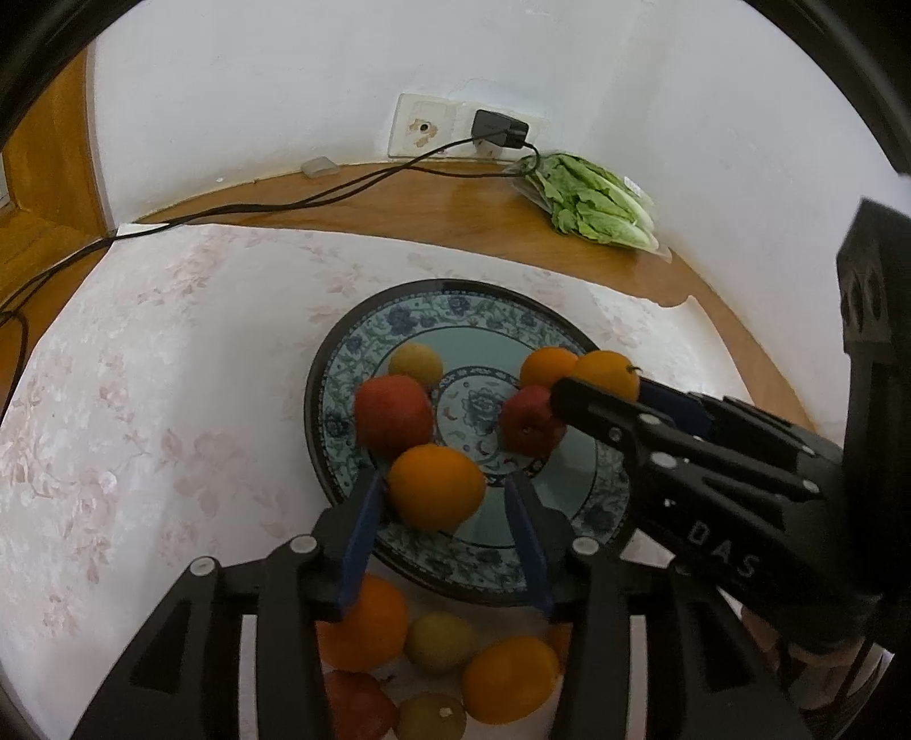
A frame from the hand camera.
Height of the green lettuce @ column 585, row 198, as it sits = 7 cm
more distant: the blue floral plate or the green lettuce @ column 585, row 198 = the green lettuce
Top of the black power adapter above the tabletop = 9 cm
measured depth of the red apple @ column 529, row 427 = 15 cm
